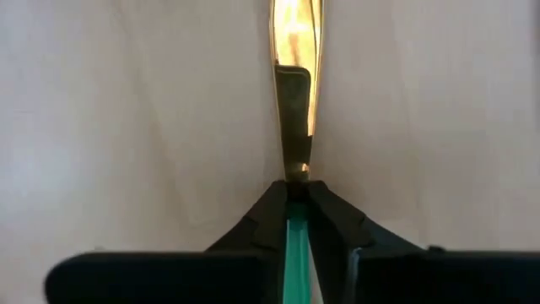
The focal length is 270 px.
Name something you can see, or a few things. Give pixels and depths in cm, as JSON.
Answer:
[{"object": "green handle", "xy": [295, 232], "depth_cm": 9.9}]

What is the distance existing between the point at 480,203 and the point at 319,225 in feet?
0.21

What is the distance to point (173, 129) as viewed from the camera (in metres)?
0.10

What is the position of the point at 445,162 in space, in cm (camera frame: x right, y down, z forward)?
(6.3, 0.4, 9.7)

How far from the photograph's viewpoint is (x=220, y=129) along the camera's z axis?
99mm

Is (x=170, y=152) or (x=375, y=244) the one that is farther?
(x=170, y=152)

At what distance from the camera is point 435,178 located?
9.8cm

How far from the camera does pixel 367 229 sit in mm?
67

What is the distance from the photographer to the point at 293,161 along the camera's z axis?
0.10 m

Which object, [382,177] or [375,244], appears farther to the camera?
[382,177]

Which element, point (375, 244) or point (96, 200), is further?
point (96, 200)

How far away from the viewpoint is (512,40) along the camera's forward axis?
0.09 meters

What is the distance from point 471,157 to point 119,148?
0.418 ft

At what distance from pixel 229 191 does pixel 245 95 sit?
0.119ft

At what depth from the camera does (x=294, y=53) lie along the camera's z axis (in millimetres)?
87

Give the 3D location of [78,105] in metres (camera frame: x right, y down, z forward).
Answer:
(-0.070, -0.017, 0.101)

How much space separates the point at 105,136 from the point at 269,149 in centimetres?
6.2

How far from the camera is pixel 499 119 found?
0.09 metres
